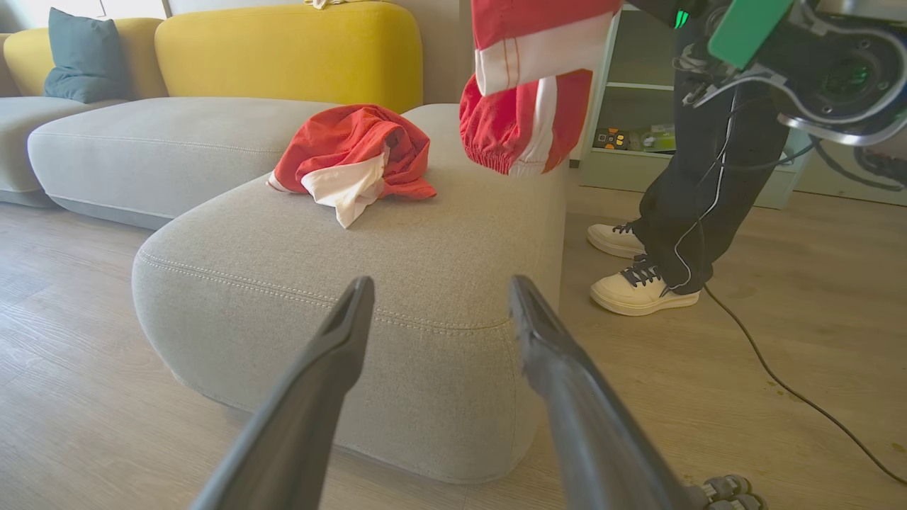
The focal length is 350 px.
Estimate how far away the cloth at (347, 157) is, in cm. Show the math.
Actual size ≈ 19.5 cm
Edges: (299, 131), (422, 199)
Apparent size = √((422 − 299)² + (199 − 131)²) = 141 px
Distance from the camera = focal length × actual size ÷ apparent size = 350 × 19.5 ÷ 141 = 48.4 cm
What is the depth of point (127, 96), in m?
1.420
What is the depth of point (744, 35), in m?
0.138
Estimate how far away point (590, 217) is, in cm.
129.6
